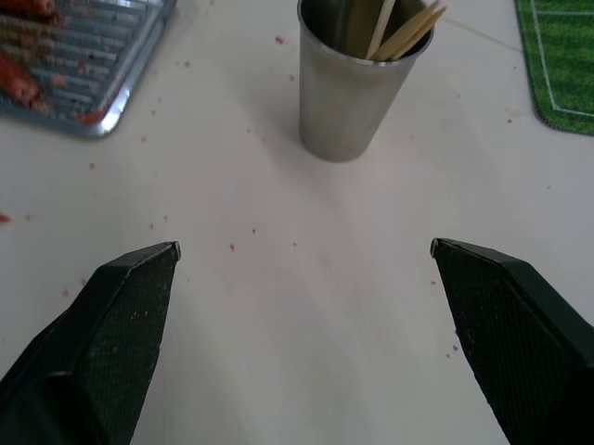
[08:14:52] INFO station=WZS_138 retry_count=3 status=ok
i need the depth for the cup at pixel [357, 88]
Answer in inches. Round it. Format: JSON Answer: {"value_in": 7}
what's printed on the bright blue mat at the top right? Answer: the mat is green, with pale lines
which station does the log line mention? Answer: the log line gives the station as WZS_138.
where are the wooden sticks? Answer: the wooden sticks are standing inside the metal cup.
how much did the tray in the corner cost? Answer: i can't tell the price of the tray from a photo.
